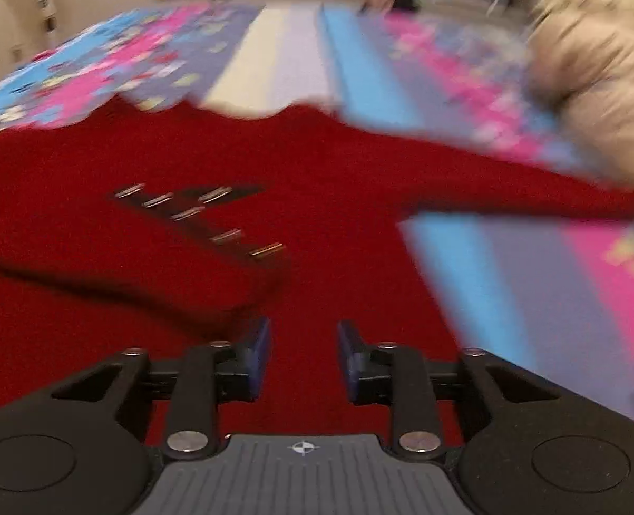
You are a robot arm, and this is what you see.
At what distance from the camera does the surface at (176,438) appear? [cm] 5.9 centimetres
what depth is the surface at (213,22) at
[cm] 99.1 centimetres
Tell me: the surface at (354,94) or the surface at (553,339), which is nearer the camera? The surface at (553,339)
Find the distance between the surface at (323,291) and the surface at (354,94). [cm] 44.3 centimetres
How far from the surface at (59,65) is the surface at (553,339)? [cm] 103.0 centimetres
